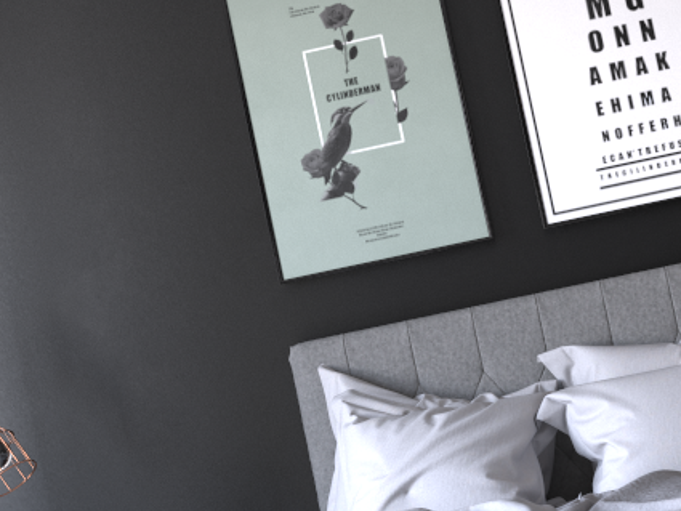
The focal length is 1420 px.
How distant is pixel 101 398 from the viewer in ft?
17.4

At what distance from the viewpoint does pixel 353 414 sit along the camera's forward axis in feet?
15.5

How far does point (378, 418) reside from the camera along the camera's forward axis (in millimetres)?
4628

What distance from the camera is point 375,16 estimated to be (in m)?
5.12

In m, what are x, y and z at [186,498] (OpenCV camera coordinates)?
(-0.56, 0.89, 5.24)

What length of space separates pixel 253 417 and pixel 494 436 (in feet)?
3.61

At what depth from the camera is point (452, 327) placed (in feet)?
16.3

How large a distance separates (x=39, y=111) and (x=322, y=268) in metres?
1.21

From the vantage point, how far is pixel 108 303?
17.4ft

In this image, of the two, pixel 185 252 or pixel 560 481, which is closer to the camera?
pixel 560 481

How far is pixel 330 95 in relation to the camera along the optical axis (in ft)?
16.9

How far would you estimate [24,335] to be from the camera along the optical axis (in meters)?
5.33

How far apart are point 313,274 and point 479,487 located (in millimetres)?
1162

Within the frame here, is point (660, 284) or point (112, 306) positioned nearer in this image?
point (660, 284)

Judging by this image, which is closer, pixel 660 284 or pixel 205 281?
pixel 660 284

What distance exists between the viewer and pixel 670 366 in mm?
4636

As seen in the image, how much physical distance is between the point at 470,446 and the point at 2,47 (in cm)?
234

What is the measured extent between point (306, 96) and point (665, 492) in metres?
2.06

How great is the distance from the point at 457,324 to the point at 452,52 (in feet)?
3.21

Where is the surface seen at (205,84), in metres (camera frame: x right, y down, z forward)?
(-0.49, -0.63, 5.25)

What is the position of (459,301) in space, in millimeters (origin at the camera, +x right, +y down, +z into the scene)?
(429, 168, 5116)
